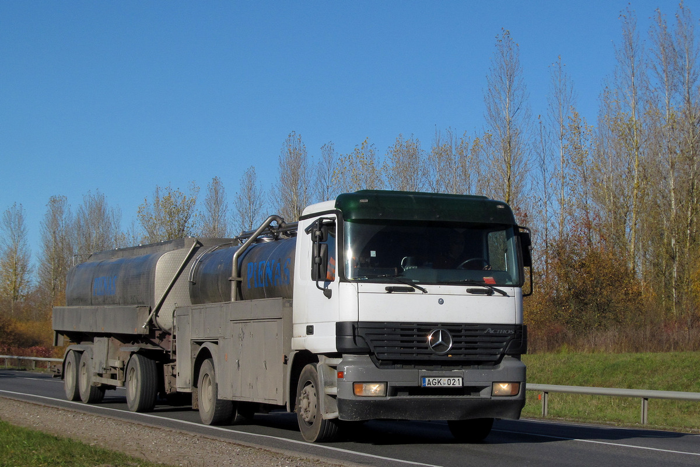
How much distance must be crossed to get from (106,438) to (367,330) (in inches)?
163

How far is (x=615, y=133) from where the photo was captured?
141ft

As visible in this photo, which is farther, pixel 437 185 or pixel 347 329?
pixel 437 185

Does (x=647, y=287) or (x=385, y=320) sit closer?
(x=385, y=320)

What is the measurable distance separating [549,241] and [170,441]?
92.0 feet

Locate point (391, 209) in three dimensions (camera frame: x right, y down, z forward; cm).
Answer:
(51, -29, 979)

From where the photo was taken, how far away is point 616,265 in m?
33.8

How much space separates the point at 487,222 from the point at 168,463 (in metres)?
4.79

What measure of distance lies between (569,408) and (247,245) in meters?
9.28

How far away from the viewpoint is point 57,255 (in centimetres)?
7562

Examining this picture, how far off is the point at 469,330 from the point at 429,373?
73 cm

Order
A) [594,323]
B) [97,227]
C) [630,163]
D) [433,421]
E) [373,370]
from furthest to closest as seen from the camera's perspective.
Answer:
[97,227]
[630,163]
[594,323]
[433,421]
[373,370]

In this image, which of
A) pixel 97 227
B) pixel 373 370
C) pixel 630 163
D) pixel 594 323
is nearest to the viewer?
pixel 373 370

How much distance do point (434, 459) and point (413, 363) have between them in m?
1.14

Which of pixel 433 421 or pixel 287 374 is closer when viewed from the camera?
pixel 287 374

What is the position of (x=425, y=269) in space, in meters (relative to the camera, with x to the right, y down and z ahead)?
(0.92, 0.44, 9.69)

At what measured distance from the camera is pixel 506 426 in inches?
537

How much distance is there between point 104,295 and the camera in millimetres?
18062

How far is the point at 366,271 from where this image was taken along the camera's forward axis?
9.50 meters

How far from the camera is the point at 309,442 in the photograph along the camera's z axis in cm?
1022

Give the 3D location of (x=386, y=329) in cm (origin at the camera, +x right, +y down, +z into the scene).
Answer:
(43, 112, 934)

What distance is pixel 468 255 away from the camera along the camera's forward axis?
9953 millimetres

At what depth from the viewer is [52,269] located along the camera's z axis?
76312mm
